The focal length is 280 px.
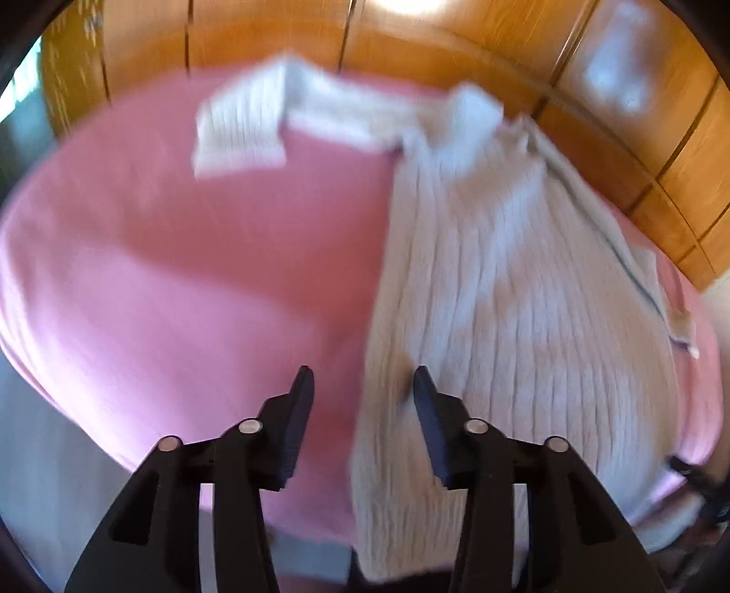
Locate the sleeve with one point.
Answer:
(242, 128)

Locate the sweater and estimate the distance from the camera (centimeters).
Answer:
(479, 283), 15.7 centimeters

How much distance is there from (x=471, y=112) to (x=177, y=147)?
12.76 inches

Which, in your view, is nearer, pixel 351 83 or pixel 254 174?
pixel 254 174

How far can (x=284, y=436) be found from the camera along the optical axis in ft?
0.233

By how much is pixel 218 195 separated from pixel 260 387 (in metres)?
0.144

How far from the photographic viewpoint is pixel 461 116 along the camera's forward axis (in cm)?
25.4

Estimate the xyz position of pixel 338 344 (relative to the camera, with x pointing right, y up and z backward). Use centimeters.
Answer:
(-1.3, -2.2, -14.2)

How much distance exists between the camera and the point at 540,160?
30.4cm

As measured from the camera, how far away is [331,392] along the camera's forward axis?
0.429 ft

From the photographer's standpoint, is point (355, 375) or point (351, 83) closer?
point (355, 375)

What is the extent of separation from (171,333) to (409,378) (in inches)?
4.93

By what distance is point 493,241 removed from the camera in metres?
0.177

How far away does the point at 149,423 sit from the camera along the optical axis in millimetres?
99

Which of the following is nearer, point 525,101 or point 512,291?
point 512,291

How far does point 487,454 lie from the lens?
61 mm

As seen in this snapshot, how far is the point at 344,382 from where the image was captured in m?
0.135

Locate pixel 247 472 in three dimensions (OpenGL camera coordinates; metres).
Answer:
(-0.028, -0.042, -0.055)

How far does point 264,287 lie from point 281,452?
10.2 centimetres
